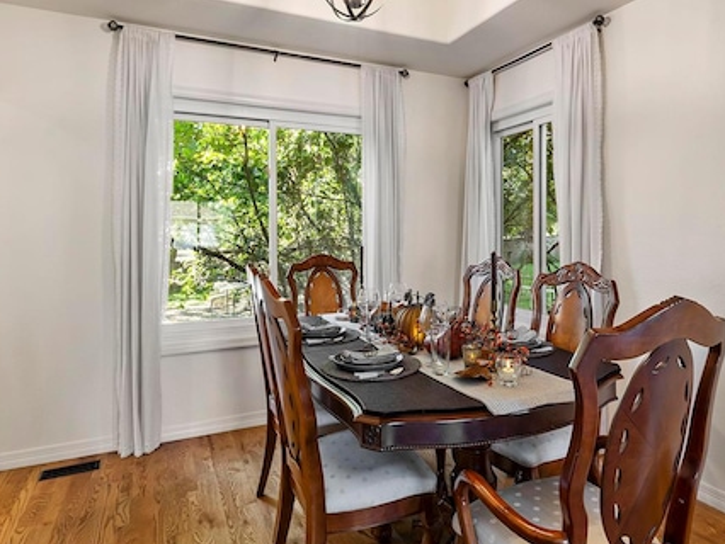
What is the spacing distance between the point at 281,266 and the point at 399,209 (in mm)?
954

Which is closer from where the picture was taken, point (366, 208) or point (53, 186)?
point (53, 186)

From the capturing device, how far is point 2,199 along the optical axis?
3107 millimetres

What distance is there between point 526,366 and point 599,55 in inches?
83.2

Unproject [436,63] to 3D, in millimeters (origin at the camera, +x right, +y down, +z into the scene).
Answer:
(568, -1590, 3912)

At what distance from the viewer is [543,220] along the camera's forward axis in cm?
368

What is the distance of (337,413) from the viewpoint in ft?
6.02

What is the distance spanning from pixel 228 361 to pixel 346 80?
2173 millimetres

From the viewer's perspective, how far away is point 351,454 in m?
1.91

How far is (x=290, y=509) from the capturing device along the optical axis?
6.61ft

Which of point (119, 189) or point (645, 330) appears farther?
point (119, 189)

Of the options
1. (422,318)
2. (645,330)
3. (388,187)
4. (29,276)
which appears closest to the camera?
(645,330)

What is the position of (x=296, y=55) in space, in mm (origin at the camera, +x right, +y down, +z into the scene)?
(-455, -1532, 3671)

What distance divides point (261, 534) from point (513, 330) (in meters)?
1.42

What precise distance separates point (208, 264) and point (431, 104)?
83.2 inches

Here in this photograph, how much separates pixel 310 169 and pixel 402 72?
1036 millimetres

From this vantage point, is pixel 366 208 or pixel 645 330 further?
pixel 366 208

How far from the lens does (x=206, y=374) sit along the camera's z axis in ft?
11.9

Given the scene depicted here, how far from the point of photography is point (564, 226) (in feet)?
10.4

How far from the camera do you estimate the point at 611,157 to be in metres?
3.00

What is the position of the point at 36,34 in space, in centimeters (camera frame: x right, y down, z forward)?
(-187, -137, 309)

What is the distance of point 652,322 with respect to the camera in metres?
1.05

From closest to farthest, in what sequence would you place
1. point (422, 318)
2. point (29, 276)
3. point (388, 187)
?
point (422, 318) → point (29, 276) → point (388, 187)
